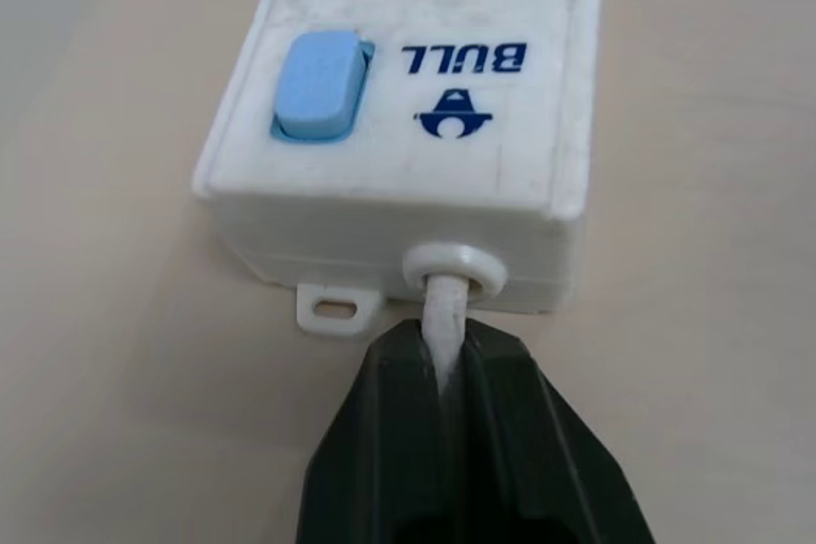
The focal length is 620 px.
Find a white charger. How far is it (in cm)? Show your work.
Pixel: (397, 143)
Edges: (219, 111), (590, 137)
Apparent span = √((590 − 219)² + (137 − 111)²) = 372 px
True span ≈ 5.8 cm
Distance = focal length × true span / apparent span = 620 × 5.8 / 372 = 9.7 cm
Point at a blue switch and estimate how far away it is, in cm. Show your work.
Pixel: (320, 84)
Edges: (279, 77), (359, 93)
Apparent span = √((359 − 279)² + (93 − 77)²) = 82 px
True span ≈ 1.3 cm
Distance = focal length × true span / apparent span = 620 × 1.3 / 82 = 9.8 cm
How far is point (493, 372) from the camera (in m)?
0.078
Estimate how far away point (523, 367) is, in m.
0.079
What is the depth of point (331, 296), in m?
0.111
